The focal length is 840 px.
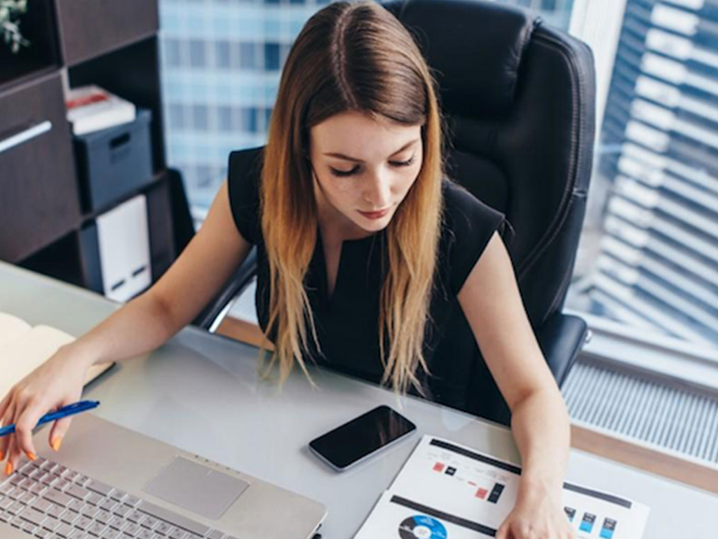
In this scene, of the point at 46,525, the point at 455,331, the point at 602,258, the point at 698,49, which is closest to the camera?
the point at 46,525

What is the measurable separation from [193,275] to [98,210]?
105 centimetres

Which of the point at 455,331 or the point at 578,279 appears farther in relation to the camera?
the point at 578,279

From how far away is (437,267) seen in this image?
46.0 inches

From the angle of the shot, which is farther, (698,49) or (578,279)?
(578,279)

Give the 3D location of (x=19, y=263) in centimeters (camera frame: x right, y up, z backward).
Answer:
(-83, 1, -205)

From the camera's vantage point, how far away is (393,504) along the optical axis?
0.95 meters

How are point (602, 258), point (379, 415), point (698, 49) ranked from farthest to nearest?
point (602, 258)
point (698, 49)
point (379, 415)

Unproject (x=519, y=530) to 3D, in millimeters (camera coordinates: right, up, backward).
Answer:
(167, -273, -881)

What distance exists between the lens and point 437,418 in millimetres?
1095

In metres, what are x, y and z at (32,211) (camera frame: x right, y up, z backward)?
(-0.75, 0.13, -1.94)

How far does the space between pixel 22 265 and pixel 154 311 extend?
1112mm

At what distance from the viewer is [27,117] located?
1842 mm

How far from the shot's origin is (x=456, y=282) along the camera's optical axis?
3.79 ft

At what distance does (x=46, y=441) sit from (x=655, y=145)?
67.7 inches

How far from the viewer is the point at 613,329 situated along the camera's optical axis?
2408 mm

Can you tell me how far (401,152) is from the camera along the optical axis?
1.03 metres

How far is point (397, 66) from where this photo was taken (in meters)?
1.02

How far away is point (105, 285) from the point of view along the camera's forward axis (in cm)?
230

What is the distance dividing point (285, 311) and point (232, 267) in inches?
5.4

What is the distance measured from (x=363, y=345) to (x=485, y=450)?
29 cm

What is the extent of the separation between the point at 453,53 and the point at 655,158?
3.71 feet
